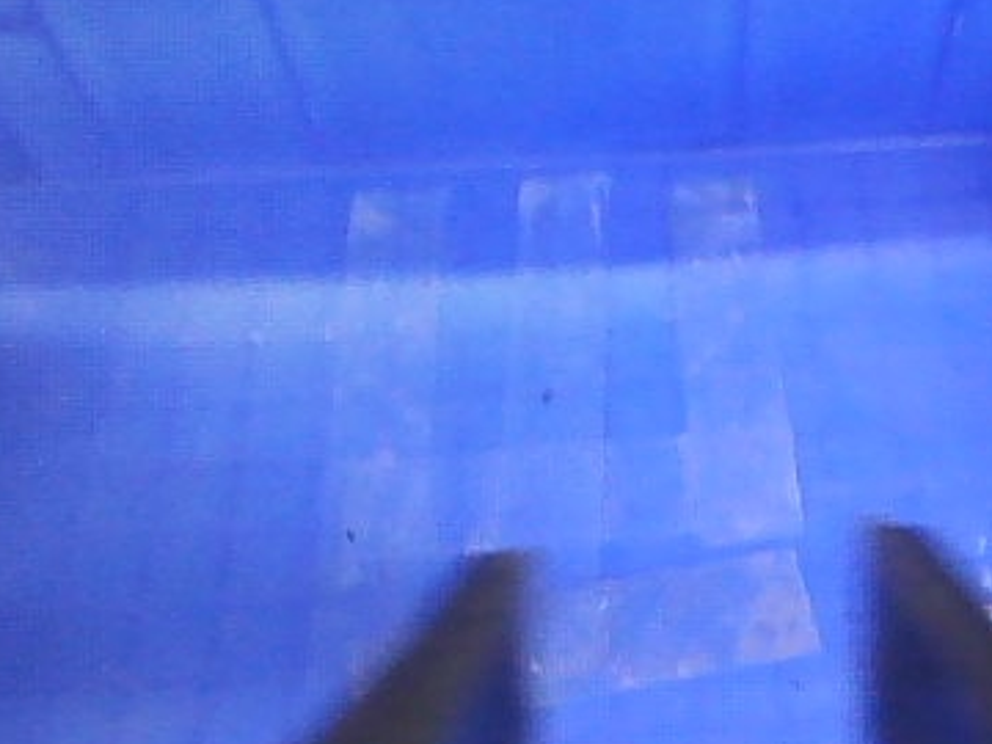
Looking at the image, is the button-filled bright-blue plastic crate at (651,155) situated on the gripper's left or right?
left
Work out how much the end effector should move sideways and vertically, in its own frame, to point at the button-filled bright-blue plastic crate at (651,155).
1.2 centimeters left and 5.2 centimeters down
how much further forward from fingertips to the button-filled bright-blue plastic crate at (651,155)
about 34.0 centimeters
